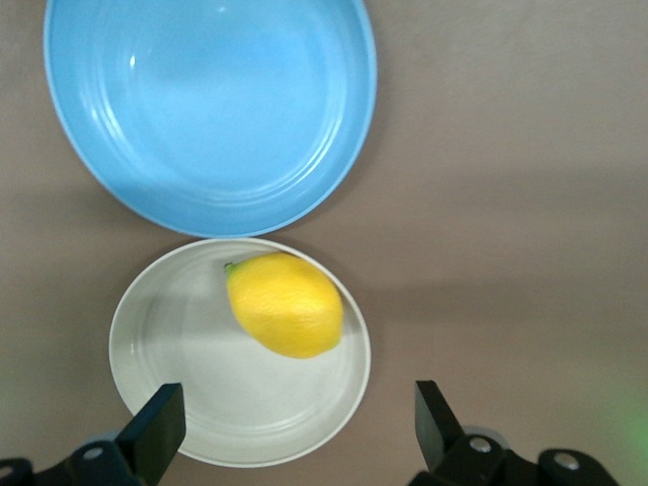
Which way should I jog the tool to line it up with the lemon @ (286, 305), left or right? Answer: left
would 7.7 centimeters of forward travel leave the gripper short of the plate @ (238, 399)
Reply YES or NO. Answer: YES
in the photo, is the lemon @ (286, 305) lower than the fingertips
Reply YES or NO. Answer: NO
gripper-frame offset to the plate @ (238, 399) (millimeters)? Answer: left 63 millimeters; down 92 millimeters; forward 161 millimeters
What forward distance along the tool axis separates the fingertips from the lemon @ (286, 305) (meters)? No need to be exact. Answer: 0.09 meters
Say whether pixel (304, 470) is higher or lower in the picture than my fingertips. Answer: lower
